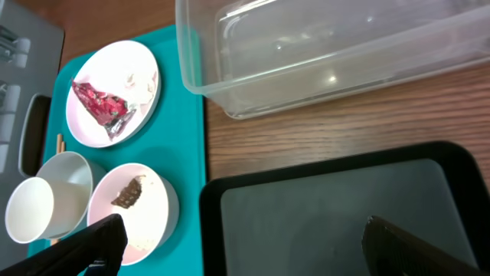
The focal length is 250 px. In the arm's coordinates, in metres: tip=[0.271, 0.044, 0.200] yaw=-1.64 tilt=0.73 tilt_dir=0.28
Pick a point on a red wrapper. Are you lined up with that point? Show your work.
Red wrapper: pixel (106, 106)
Where the gripper would land if it went straight down: (296, 210)
Gap right in the image ≈ -0.292 m
Gap up in the image ≈ 0.154 m
Image right, in the arm's axes = (cos(yaw), sin(yaw)) = (cos(-1.64), sin(-1.64)) = (-0.069, -0.998)
Image up, in the arm's axes = (-sin(yaw), cos(yaw)) = (0.998, -0.069)
Move = gap right * image right + gap up * image up = -0.292 * (-0.069, -0.998) + 0.154 * (0.998, -0.069) = (0.174, 0.281) m
Target = tip + move = (0.271, 0.044) + (0.174, 0.281) = (0.445, 0.325) m
Distance to move = sqrt(0.174^2 + 0.281^2) = 0.331 m
Lined up (within 0.02 m)? 0.331 >= 0.02, so no
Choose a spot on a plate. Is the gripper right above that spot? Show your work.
Plate: pixel (123, 61)
Where the gripper would land if it went straight down: (296, 210)
Gap right in the image ≈ -0.282 m
Gap up in the image ≈ 0.241 m
Image right, in the arm's axes = (cos(yaw), sin(yaw)) = (cos(-1.64), sin(-1.64)) = (-0.069, -0.998)
Image up, in the arm's axes = (-sin(yaw), cos(yaw)) = (0.998, -0.069)
Move = gap right * image right + gap up * image up = -0.282 * (-0.069, -0.998) + 0.241 * (0.998, -0.069) = (0.260, 0.265) m
Target = tip + move = (0.271, 0.044) + (0.260, 0.265) = (0.531, 0.309) m
Distance to move = sqrt(0.260^2 + 0.265^2) = 0.371 m
Lined up (within 0.02 m)? 0.371 >= 0.02, so no
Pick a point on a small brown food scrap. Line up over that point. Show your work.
Small brown food scrap: pixel (130, 194)
Where the gripper would land if it went straight down: (296, 210)
Gap right in the image ≈ -0.220 m
Gap up in the image ≈ 0.018 m
Image right, in the arm's axes = (cos(yaw), sin(yaw)) = (cos(-1.64), sin(-1.64)) = (-0.069, -0.998)
Image up, in the arm's axes = (-sin(yaw), cos(yaw)) = (0.998, -0.069)
Move = gap right * image right + gap up * image up = -0.220 * (-0.069, -0.998) + 0.018 * (0.998, -0.069) = (0.033, 0.218) m
Target = tip + move = (0.271, 0.044) + (0.033, 0.218) = (0.304, 0.262) m
Distance to move = sqrt(0.033^2 + 0.218^2) = 0.220 m
Lined up before moving (within 0.02 m)? 0.220 >= 0.02, so no
